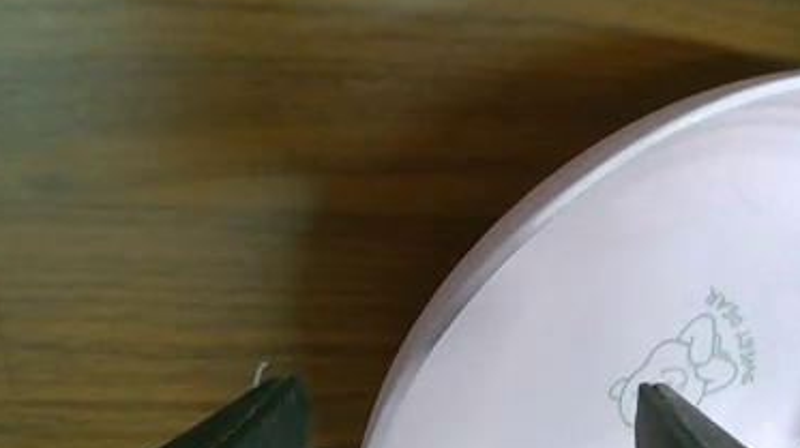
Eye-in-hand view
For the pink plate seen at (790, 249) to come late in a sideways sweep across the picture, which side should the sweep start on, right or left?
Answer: Left.
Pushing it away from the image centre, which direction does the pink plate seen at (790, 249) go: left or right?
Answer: Right.
